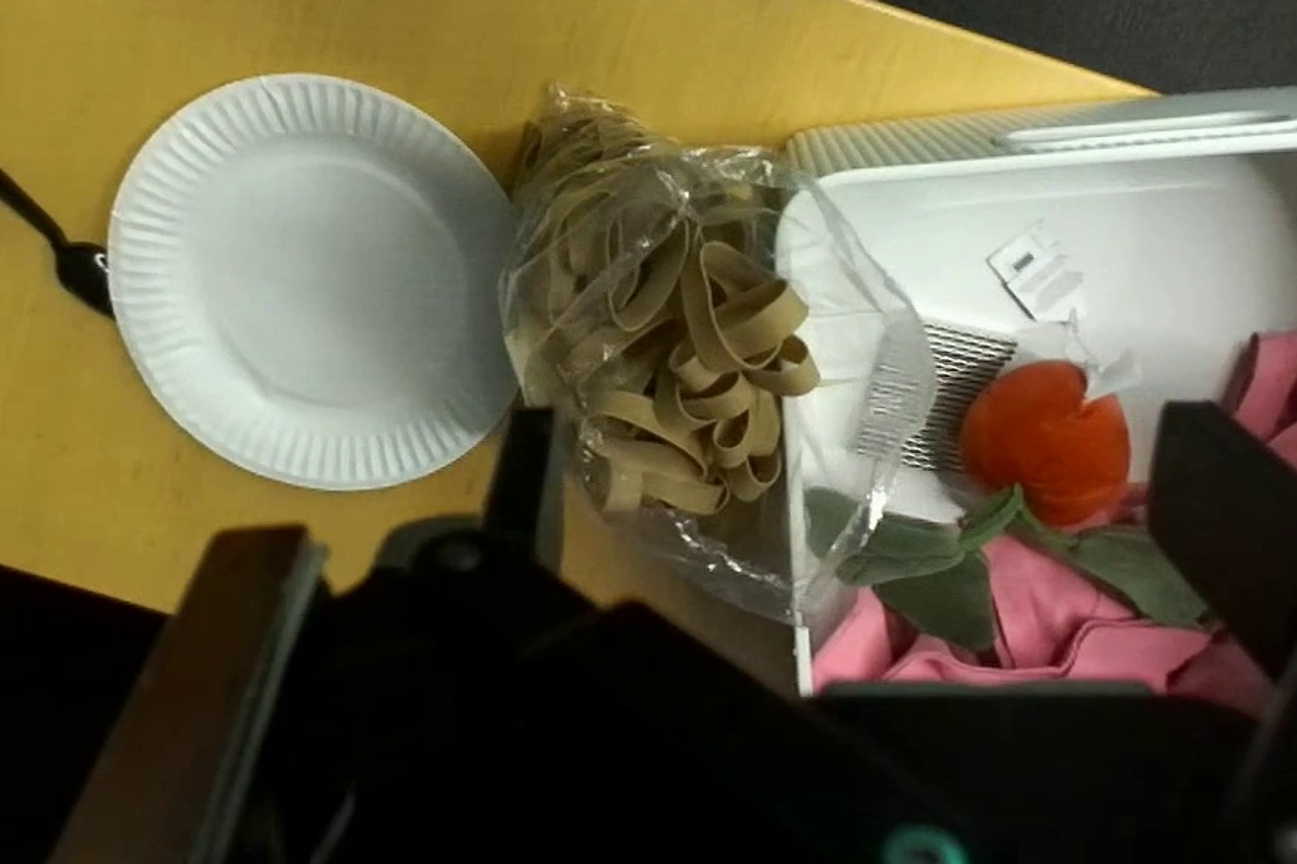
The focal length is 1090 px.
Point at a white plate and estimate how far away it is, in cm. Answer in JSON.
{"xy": [314, 274], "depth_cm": 58.2}
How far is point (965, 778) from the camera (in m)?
0.085
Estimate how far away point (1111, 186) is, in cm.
53.3
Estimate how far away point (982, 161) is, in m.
0.399
